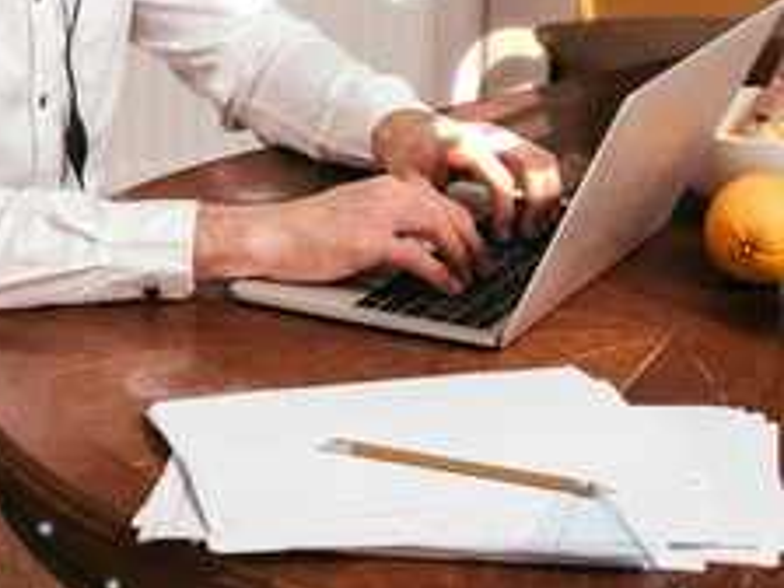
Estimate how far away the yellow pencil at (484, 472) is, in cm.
130.8
